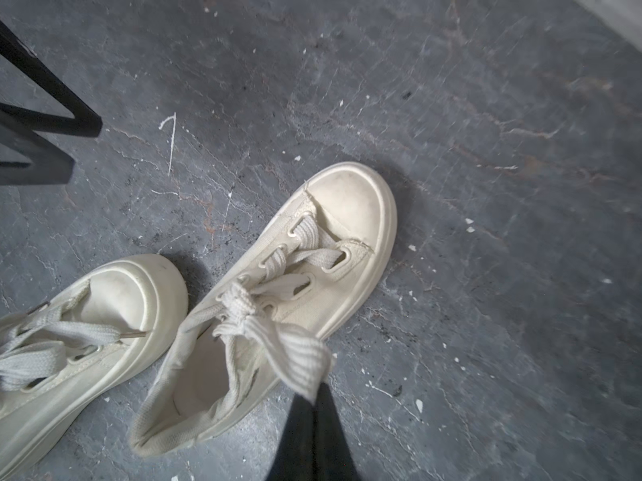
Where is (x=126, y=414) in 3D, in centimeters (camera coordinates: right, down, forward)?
(-18.5, 15.5, 25.5)

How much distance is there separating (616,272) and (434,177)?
157 mm

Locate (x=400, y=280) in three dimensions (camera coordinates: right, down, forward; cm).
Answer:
(7.0, 3.4, 24.1)

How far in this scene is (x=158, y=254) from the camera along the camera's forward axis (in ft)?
0.853

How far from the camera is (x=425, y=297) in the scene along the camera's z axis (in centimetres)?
23.6

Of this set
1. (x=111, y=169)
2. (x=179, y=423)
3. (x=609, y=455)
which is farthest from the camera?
(x=111, y=169)

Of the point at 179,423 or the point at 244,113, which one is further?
the point at 244,113

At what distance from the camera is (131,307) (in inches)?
8.60

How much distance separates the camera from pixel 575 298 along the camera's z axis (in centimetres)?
22.1

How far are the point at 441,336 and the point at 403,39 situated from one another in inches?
10.72

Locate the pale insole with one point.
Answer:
[200, 371]

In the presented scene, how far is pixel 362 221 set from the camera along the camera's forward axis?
21.7cm

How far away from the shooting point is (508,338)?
8.78 inches

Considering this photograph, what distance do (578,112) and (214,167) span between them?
346mm

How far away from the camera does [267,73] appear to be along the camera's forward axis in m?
0.292

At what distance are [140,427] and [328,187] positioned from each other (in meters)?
0.198

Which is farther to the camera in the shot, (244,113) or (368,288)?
(244,113)

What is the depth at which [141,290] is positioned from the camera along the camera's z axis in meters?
0.221
